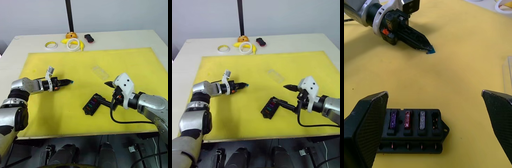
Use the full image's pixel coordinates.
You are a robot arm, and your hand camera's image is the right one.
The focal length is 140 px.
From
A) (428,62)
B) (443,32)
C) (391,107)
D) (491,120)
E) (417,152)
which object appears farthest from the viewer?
(443,32)

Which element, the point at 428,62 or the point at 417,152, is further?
the point at 428,62

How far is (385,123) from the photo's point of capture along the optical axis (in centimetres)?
15.4

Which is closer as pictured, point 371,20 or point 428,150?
point 428,150

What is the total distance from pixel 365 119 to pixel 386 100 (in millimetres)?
40

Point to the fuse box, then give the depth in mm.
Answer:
(412, 132), 148 mm

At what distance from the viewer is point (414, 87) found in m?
0.213

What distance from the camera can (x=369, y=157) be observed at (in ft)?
0.218

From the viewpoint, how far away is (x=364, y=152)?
2.42 inches

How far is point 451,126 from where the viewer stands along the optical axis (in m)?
0.177

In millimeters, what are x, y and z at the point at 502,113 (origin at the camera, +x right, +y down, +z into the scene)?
(43, 17, 80)

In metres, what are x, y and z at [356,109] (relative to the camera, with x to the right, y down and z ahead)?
(-0.036, 0.013, 0.067)

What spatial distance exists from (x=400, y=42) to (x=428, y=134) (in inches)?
8.23

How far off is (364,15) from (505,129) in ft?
0.970

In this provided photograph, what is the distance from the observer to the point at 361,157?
0.060 m

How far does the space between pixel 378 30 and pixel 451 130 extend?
0.225 m

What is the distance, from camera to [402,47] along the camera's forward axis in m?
0.278

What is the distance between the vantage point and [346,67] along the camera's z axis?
0.240 m
